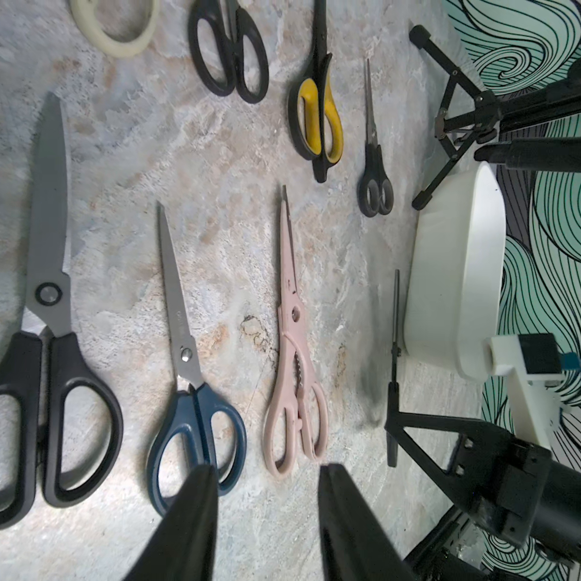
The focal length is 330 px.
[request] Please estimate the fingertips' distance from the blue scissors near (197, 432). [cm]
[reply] About 10.9 cm
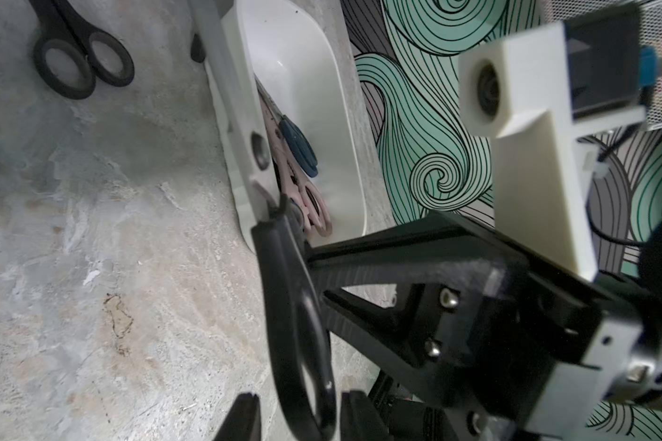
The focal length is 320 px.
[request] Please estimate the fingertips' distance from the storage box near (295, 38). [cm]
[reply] About 35.7 cm
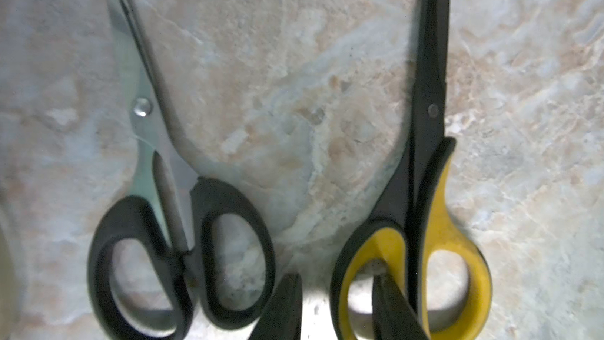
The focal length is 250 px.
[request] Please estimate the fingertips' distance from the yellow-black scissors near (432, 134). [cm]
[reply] About 6.6 cm
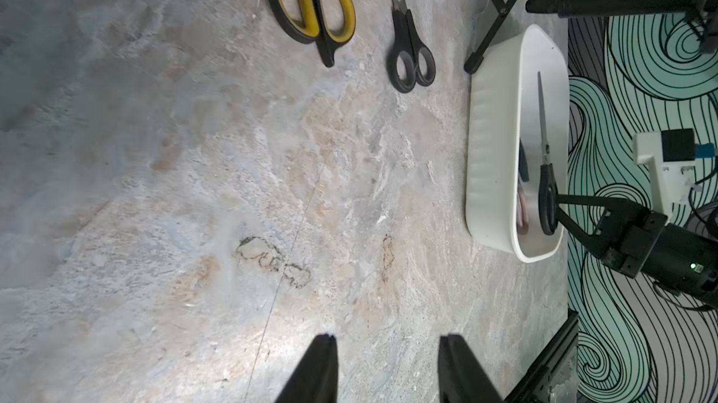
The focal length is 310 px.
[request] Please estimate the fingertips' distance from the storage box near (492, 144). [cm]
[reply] About 27.2 cm
